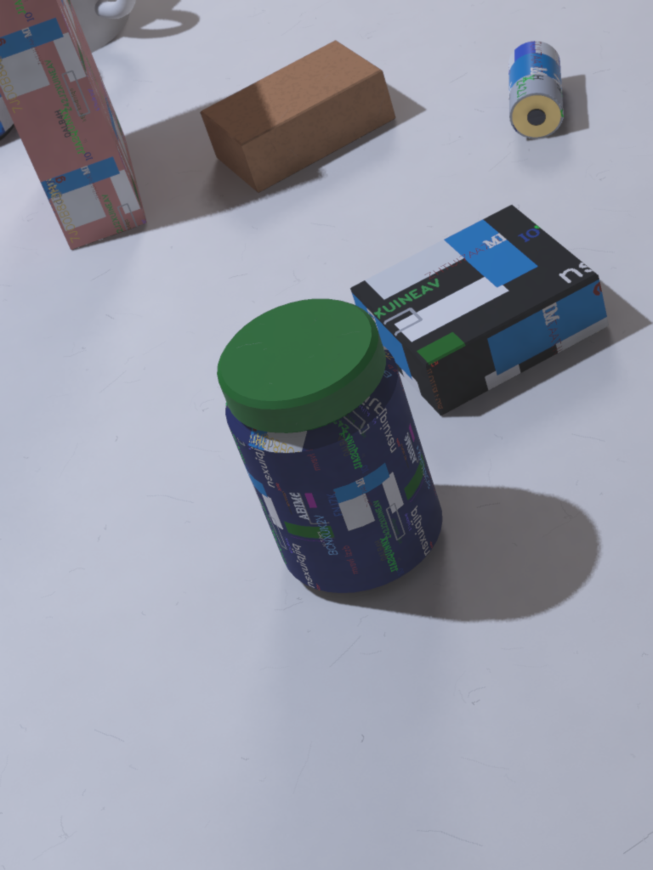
From the camera, how far is the surface at (388, 437)? Answer in centimeters.
About 60.0 cm.

depth of the box at (482, 307)
Answer in centimeters.
About 70.2 cm.

Could you check which is nearer to the camera, the battery at (535, 90) or the jar at (330, 444)?
The jar.

Report the depth value at the surface at (327, 493). Answer in centimeters.
About 60.0 cm.

please estimate depth for the surface at (363, 522)
Answer in centimeters.
About 61.2 cm.

Can you tell me whether the surface at (652, 313) or the surface at (114, 101) is closer to the camera?
The surface at (652, 313).

Please report the distance between the lens and the surface at (136, 433). Answer in centimeters.
About 74.9 cm.

